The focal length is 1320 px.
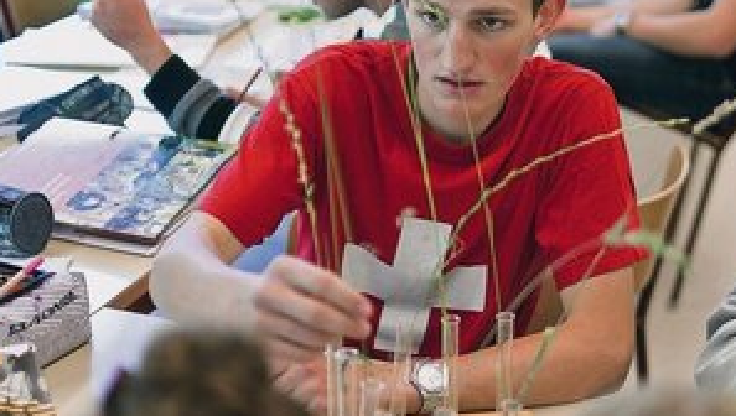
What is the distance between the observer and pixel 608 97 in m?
1.80

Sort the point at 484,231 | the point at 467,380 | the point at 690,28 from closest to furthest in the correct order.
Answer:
1. the point at 467,380
2. the point at 484,231
3. the point at 690,28

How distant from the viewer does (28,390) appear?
4.75 feet

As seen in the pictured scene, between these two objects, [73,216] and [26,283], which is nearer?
[26,283]

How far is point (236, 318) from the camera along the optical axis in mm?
1476

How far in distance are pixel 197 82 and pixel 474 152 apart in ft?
2.24

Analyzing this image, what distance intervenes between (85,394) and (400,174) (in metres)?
0.52

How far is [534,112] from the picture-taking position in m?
1.78

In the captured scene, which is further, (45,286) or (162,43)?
(162,43)

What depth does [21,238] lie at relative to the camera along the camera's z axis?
1861 millimetres

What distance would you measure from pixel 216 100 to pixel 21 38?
33.9 inches

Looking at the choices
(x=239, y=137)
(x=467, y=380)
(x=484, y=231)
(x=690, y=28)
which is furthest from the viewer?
(x=690, y=28)

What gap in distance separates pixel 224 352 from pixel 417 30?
1000 millimetres

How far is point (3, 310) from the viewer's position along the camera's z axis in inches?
61.7

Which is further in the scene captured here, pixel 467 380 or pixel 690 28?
pixel 690 28

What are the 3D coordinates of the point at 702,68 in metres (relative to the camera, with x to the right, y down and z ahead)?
(0.93, -0.39, 3.65)

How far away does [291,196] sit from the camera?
5.84ft

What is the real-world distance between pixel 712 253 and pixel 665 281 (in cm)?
24

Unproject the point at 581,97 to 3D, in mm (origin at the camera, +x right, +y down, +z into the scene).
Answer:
(288, -149, 1786)

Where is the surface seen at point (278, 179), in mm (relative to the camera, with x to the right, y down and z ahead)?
(-119, -38, 1768)

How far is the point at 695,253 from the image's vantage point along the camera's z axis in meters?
3.81

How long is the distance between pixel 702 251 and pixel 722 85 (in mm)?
503

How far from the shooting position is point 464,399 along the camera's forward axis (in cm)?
151
